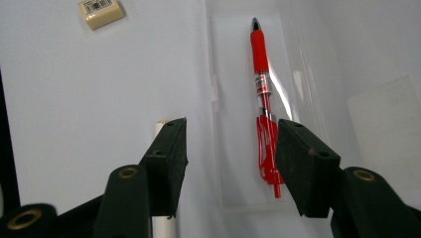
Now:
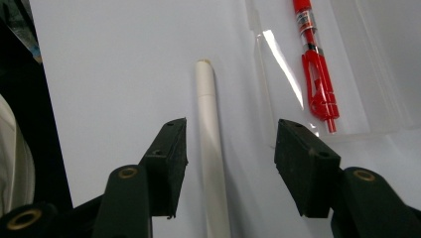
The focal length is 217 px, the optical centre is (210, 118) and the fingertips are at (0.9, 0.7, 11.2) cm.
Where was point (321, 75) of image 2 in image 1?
[272, 141]
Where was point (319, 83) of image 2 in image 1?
[269, 149]
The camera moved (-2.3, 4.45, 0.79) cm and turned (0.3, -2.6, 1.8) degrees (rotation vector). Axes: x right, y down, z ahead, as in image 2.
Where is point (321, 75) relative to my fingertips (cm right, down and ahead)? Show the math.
Match in image 1: (272, 141)
Lens distortion: small
Without the rotation = (272, 141) rotated by (-0.3, 2.6, -1.8) degrees = (284, 140)
Shift in y = 140 - 75 = 65 px
Pixels from centre = 140 - 118 = 22 px
Depth = (focal length × move down - pixels from centre × move ahead) / shift = (217 × 4.45 - 22 × 0.79) / 65 = (965.65 - 17.38) / 65 = 948.27 / 65 = 14.6 cm
Right of the camera = (x - centre x) × depth / focal length = (321 - 210) × 14.6 / 217 = 7.5 cm
Down from the camera = (y - centre y) × depth / focal length = (75 - 118) × 14.6 / 217 = -2.9 cm
Offset = (right, down, depth) - fingertips = (7.5, -2.9, 14.6) - (0.9, 0.7, 11.2) = (6.6, -3.6, 3.4) cm
If I closed now, would that point be between the fingertips? no
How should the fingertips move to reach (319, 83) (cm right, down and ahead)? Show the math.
Match in image 1: (269, 149)
Lens distortion: small
Without the rotation = (269, 149) rotated by (-0.3, 2.6, -1.8) degrees = (281, 149)
Shift in y = 149 - 83 = 66 px
Pixels from centre = 149 - 118 = 31 px
Depth = (focal length × move down - pixels from centre × move ahead) / shift = (217 × 4.45 - 31 × 0.79) / 66 = (965.65 - 24.49) / 66 = 941.16 / 66 = 14.3 cm
Right of the camera = (x - centre x) × depth / focal length = (319 - 210) × 14.3 / 217 = 7.2 cm
Down from the camera = (y - centre y) × depth / focal length = (83 - 118) × 14.3 / 217 = -2.3 cm
Offset = (right, down, depth) - fingertips = (7.2, -2.3, 14.3) - (0.9, 0.7, 11.2) = (6.3, -3.0, 3.1) cm
If I closed now, would that point be between the fingertips? no
